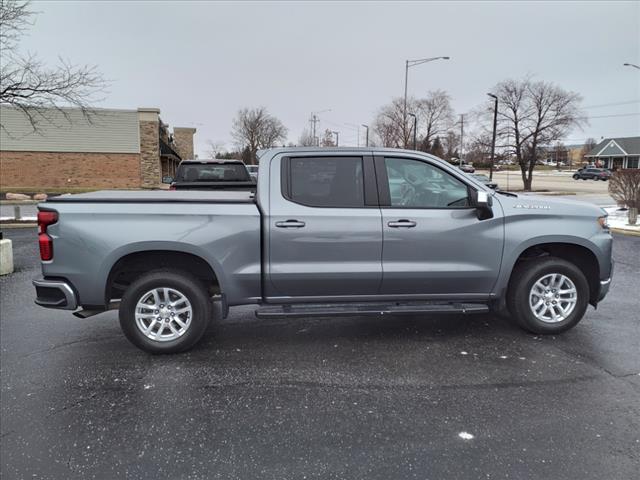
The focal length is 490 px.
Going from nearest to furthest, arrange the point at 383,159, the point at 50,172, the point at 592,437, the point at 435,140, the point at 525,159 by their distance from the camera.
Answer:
1. the point at 592,437
2. the point at 383,159
3. the point at 50,172
4. the point at 525,159
5. the point at 435,140

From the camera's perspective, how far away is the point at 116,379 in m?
4.05

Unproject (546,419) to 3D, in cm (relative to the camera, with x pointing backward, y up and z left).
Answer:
(-337, -124, -156)

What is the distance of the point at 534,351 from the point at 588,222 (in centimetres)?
144

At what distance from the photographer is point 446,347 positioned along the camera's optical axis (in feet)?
15.6

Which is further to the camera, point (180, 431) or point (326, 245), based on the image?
point (326, 245)

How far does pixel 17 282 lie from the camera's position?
7582 millimetres

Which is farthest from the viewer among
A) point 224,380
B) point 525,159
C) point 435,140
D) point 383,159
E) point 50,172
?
point 435,140

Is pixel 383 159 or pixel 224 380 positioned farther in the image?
pixel 383 159

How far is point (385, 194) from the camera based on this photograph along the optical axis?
4.68 meters

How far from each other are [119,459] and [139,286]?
181 centimetres

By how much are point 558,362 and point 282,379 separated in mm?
2464

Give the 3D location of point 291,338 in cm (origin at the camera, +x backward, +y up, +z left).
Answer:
(-506, -102, 30)

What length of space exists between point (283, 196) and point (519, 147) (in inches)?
1525

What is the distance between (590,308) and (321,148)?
4014mm

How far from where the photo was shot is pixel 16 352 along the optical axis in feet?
15.3

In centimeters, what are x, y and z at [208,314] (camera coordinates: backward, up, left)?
(-454, -69, 104)

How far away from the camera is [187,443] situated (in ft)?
10.2

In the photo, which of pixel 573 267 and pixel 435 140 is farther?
pixel 435 140

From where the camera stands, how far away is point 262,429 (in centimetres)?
327

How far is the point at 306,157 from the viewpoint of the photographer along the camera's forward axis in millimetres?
4785

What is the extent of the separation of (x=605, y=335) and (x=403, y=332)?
2096 millimetres

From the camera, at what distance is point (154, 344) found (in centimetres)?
449
